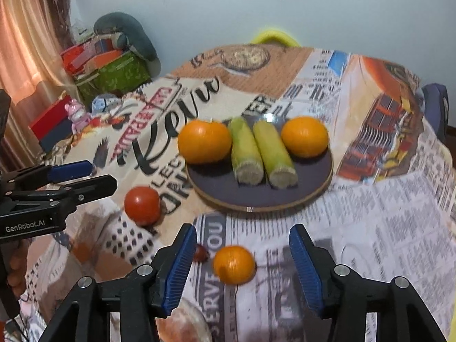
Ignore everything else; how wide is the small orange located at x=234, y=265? 4.0 centimetres
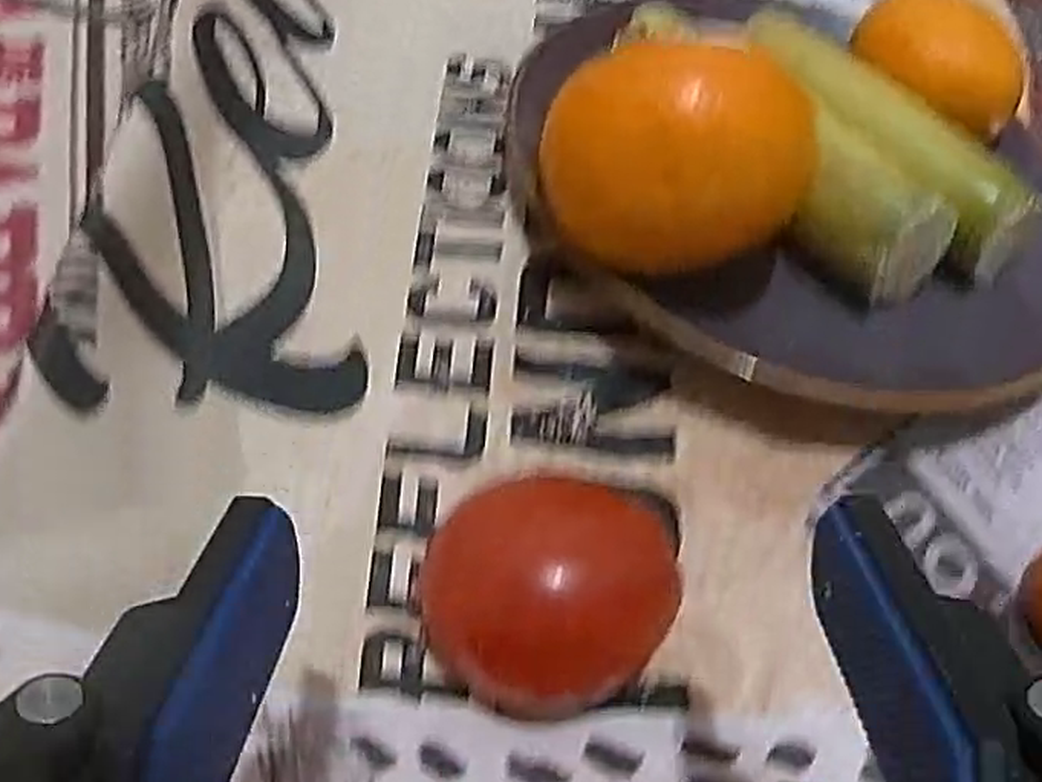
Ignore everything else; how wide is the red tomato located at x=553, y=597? 4.8 centimetres
